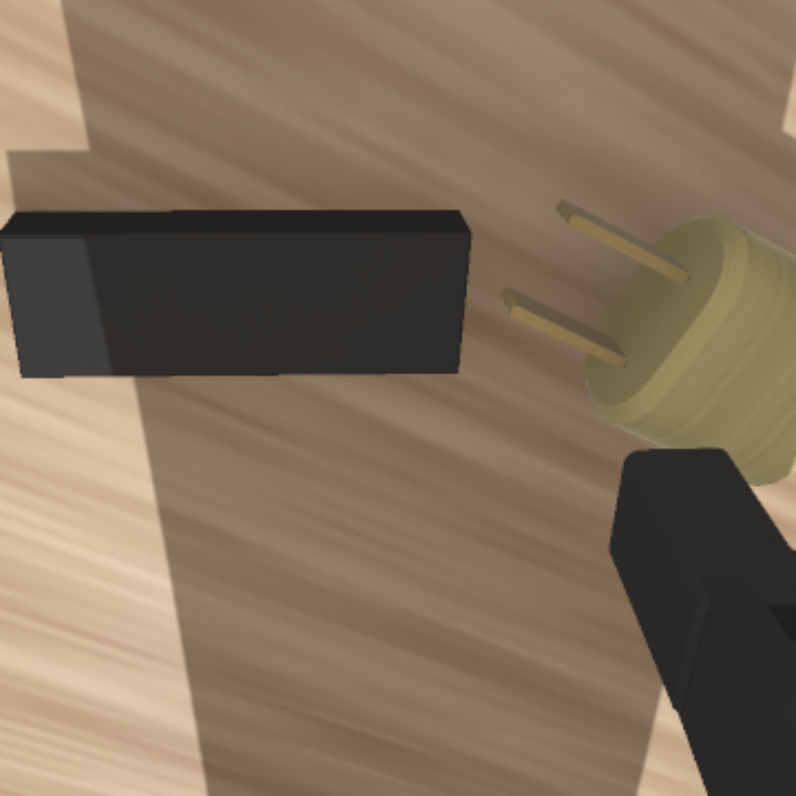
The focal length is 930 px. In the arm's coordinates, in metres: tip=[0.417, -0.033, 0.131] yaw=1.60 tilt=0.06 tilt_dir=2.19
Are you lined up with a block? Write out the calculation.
Block: at (235, 292)
Spot straight below the gripper: (235, 319)
Error right in the picture: about 0.000 m
Error up in the picture: about 0.003 m
Picture right, in the arm's axes = (cos(yaw), sin(yaw)) = (cos(1.60), sin(1.60)) = (-0.029, 1.000)
Picture up, in the arm's axes = (-sin(yaw), cos(yaw)) = (-1.000, -0.029)
Move = error right * picture right + error up * picture up = 0.000 * (-0.029, 1.000) + 0.003 * (-1.000, -0.029) = (-0.003, 0.000) m
Target = tip + move = (0.417, -0.033) + (-0.003, 0.000) = (0.414, -0.033) m
Distance to move = sqrt((-0.003)^2 + 0.000^2) = 0.003 m
Lined up (within 0.02 m)? 0.003 < 0.02, so yes
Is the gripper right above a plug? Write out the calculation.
Plug: at (721, 343)
Spot straight below the gripper: (235, 319)
Error right in the picture: about 0.056 m
Error up in the picture: about -0.001 m
Picture right, in the arm's axes = (cos(yaw), sin(yaw)) = (cos(1.60), sin(1.60)) = (-0.029, 1.000)
Picture up, in the arm's axes = (-sin(yaw), cos(yaw)) = (-1.000, -0.029)
Move = error right * picture right + error up * picture up = 0.056 * (-0.029, 1.000) + (-0.001) * (-1.000, -0.029) = (-0.001, 0.056) m
Target = tip + move = (0.417, -0.033) + (-0.001, 0.056) = (0.416, 0.023) m
Distance to move = sqrt((-0.001)^2 + 0.056^2) = 0.056 m
Lined up (within 0.02 m)? 0.056 >= 0.02, so no
